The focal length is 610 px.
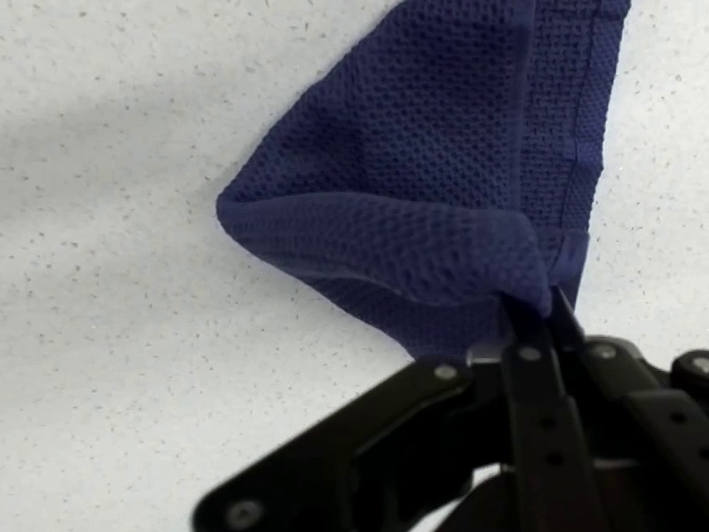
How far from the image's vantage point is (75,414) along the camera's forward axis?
395 mm

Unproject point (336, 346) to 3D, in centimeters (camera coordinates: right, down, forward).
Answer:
(-1.0, 4.9, 37.5)

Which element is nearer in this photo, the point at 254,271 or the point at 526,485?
the point at 526,485

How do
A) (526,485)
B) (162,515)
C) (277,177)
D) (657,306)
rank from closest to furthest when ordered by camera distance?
(526,485), (277,177), (657,306), (162,515)

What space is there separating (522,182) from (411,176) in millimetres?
62

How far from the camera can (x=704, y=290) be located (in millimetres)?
362

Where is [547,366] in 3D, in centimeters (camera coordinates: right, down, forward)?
(3.7, 1.9, 11.4)

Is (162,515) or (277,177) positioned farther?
(162,515)

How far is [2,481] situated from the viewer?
0.42m

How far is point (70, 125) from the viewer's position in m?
0.30

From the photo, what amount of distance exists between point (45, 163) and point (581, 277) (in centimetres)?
29.4

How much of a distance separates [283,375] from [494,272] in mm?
256

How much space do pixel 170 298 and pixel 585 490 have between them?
306mm

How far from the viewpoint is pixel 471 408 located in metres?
0.12

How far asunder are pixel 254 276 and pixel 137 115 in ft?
0.33

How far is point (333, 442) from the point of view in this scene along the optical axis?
0.331 ft

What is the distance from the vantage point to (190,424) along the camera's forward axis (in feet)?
1.32

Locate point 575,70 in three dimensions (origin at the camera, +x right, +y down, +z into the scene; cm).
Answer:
(10.8, -9.6, 28.5)

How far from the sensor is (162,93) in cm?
29.3

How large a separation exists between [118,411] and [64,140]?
17.5 cm

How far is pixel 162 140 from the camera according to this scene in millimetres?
305

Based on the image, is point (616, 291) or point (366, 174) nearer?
point (366, 174)

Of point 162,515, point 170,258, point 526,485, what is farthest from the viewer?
point 162,515
